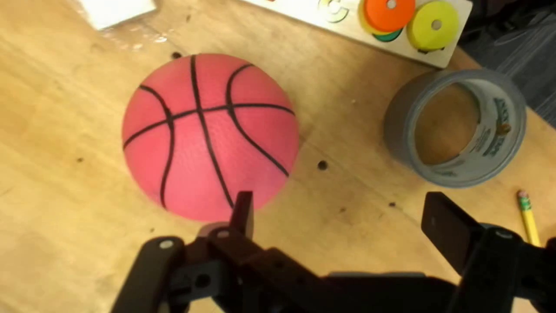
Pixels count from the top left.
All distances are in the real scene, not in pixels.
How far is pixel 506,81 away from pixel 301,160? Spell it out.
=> seven inches
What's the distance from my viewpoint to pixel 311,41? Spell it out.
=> eleven inches
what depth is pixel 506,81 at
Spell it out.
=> nine inches
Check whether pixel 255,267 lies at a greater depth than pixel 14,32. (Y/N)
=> N
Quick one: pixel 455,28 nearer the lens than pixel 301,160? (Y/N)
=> Y
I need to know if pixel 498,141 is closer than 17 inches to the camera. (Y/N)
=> Y
